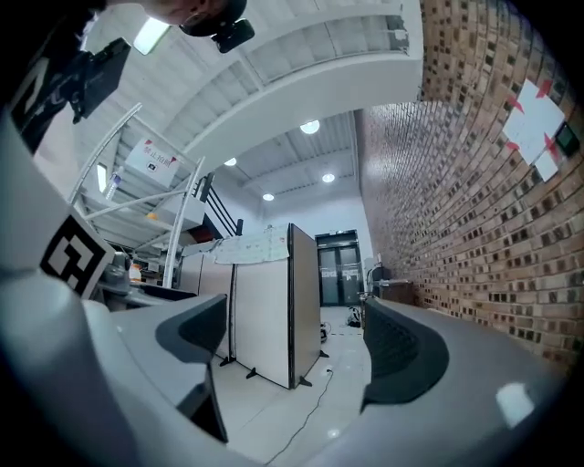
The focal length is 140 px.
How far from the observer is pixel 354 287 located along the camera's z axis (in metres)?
4.869

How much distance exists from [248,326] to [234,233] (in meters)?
3.476

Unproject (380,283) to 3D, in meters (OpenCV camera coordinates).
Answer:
(1.280, 0.776, 1.802)

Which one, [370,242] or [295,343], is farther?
[370,242]

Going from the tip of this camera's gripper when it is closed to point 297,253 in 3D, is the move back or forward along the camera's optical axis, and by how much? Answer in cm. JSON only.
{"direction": "forward", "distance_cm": 142.9}

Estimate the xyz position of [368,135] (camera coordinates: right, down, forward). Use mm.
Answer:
(1628, -2136, 2512)

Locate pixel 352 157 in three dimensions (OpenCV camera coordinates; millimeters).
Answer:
(2284, -2933, 4885)

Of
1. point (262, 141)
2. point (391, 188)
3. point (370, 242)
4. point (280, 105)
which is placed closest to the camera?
point (280, 105)

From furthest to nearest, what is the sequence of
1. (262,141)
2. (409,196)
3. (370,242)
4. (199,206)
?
(370,242), (199,206), (409,196), (262,141)

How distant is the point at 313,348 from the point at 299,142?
5638 millimetres

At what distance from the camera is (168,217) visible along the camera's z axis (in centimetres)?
235.1

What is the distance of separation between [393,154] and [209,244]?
10.829ft

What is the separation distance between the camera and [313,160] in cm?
521.7

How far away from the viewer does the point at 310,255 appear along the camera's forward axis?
6.157 ft

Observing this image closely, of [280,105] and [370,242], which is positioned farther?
[370,242]

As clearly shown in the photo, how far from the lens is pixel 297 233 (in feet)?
5.294

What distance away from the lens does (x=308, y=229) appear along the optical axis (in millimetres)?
6308

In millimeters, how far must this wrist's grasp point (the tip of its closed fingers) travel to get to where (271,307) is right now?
1453

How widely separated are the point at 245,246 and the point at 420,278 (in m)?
2.348

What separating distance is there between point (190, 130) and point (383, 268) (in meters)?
4.358

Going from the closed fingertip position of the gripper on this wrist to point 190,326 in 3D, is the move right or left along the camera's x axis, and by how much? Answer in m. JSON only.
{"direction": "left", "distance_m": 0.039}

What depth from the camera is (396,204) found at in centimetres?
200.3

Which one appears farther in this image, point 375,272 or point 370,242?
point 370,242

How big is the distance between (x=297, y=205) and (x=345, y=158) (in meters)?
3.132

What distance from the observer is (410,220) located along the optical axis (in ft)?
5.178

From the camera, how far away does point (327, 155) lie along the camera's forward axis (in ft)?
16.526

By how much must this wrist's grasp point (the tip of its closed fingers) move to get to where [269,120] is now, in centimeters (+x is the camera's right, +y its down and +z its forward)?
(-22.1, -104.6, 93.5)
